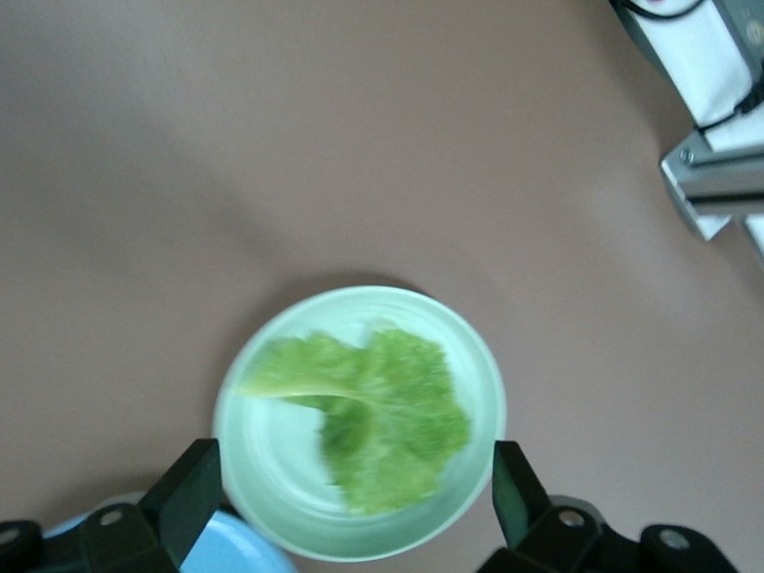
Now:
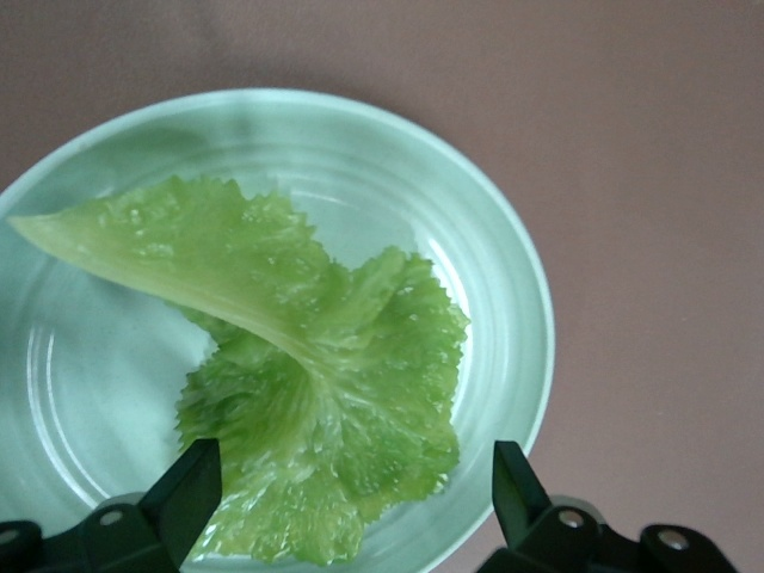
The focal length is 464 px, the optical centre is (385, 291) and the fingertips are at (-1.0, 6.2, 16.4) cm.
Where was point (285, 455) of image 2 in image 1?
[368, 447]
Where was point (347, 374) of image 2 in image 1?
[384, 396]
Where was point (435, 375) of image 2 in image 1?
[435, 380]
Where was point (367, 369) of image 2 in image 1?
[393, 391]
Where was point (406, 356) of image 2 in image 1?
[412, 377]
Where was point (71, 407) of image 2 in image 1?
[266, 455]
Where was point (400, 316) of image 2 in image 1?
[399, 360]
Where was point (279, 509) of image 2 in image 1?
[382, 474]
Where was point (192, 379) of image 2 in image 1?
[318, 432]
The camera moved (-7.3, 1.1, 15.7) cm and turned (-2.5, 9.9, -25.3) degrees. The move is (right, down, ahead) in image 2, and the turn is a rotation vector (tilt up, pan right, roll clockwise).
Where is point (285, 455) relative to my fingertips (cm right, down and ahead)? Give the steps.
In image 1: (368, 447)
Lens distortion: small
With the camera's turn undone = (368, 447) rotated by (2.5, -9.9, 25.3) degrees = (227, 390)
Disparity in y = 390 − 455 = -65 px
Pixels from centre = 390 − 291 = 99 px
Depth = (focal length × move down − pixels from centre × move ahead) ÷ disparity = (464 × 1.1 − 99 × 15.7) ÷ (-65) = (510.4 − 1554.3) ÷ (-65) = -1043.9 ÷ (-65) = 16.1 cm
Right of the camera = (x − centre x) × depth ÷ focal length = (285 − 385) × 16.1 ÷ 464 = -3.5 cm
Down from the camera = (y − centre y) × depth ÷ focal length = (455 − 291) × 16.1 ÷ 464 = 5.7 cm
Offset = (right, down, depth) − fingertips = (-3.5, 5.7, 16.1) − (-1.0, 6.2, 16.4) = (-2.5, -0.5, -0.3) cm
Between the fingers? maybe
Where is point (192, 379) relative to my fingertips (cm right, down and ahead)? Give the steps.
In image 1: (318, 432)
Lens distortion: small, but the point shifts too little to triangulate reliably
Depth by eye ≈ 15.6 cm
Right of the camera = (x − centre x) × depth ÷ focal length = (192 − 385) × 15.6 ÷ 464 = -6.5 cm
Down from the camera = (y − centre y) × depth ÷ focal length = (379 − 291) × 15.6 ÷ 464 = 3.0 cm
Offset = (right, down, depth) − fingertips = (-6.5, 3.0, 15.6) − (-1.0, 6.2, 16.4) = (-5.5, -3.2, -0.8) cm
Between the fingers? no
